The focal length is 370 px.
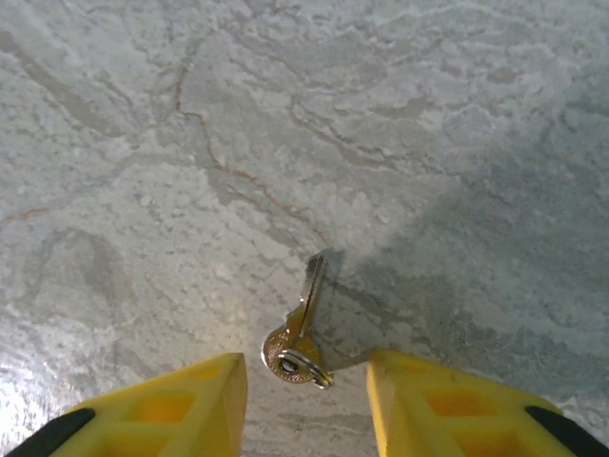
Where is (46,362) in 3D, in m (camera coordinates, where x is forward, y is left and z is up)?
(0.112, 0.079, -0.041)

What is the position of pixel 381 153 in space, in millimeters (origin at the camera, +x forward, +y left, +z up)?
(84, -17, 17)

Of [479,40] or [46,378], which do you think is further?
[46,378]

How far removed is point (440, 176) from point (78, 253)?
0.321 feet

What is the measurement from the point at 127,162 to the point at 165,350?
52 millimetres

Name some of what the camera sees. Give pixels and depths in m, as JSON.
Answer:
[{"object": "marbled table", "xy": [144, 143], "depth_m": 0.094}, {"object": "key", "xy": [303, 325], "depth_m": 0.093}]

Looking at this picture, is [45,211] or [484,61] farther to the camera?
[45,211]

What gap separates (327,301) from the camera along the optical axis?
9.2 cm

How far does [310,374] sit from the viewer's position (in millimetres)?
93

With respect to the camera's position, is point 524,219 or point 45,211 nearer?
point 524,219

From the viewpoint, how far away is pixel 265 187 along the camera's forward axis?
0.297 ft

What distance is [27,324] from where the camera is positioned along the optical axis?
11.1 centimetres

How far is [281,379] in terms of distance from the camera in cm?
9.8

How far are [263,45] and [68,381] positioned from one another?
112mm

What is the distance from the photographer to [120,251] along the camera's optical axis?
10.1 cm

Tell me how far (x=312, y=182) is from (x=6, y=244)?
0.304 ft

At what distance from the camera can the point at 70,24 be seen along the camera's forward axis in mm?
92

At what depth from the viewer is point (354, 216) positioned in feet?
0.287
